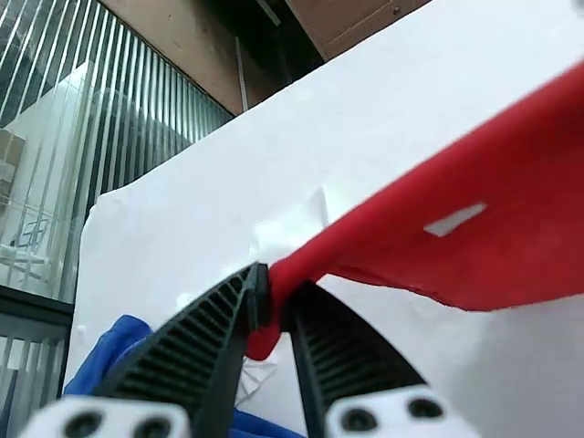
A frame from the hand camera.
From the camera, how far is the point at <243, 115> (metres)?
Approx. 0.569 metres

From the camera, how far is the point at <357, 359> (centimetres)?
Approx. 9.1 centimetres

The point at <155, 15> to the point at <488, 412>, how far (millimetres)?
Approx. 1380 millimetres

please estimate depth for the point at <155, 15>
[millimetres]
Approx. 1286 millimetres

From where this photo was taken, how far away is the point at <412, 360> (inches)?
Approx. 12.8 inches

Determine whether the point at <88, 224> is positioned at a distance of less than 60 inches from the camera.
Yes

